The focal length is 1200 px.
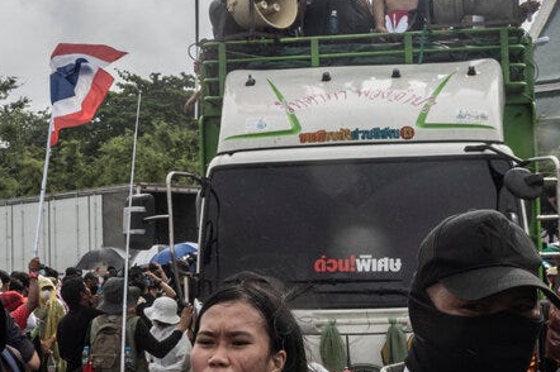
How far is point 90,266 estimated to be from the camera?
22.3m

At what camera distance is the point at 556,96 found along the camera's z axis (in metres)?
70.5

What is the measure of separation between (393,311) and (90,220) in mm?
21450

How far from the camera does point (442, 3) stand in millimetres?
9391

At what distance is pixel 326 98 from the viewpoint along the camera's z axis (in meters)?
8.34

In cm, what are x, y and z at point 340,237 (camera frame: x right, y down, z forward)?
(38, 33, 763)

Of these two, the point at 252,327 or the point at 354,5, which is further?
the point at 354,5

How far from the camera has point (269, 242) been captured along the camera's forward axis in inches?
302

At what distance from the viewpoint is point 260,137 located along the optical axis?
325 inches

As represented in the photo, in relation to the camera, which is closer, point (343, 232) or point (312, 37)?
point (343, 232)

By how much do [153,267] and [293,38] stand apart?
19.7 ft

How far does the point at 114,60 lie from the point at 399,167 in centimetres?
620

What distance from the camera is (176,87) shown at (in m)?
59.5

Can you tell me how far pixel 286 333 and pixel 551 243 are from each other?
858cm

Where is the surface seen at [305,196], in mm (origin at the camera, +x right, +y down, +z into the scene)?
(167, 70, 7750)

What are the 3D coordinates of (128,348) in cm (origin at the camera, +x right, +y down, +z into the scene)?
(-128, 138, 1009)

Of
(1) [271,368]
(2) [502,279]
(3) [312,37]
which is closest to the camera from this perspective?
(2) [502,279]

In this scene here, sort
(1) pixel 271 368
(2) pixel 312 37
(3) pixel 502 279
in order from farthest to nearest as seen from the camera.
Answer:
1. (2) pixel 312 37
2. (1) pixel 271 368
3. (3) pixel 502 279

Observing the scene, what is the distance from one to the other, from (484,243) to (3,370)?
3.14 metres

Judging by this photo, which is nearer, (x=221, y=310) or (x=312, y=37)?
(x=221, y=310)

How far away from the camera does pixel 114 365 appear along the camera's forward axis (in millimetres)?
10291

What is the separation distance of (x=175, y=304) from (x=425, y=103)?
97.1 inches

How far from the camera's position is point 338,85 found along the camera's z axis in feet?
27.7
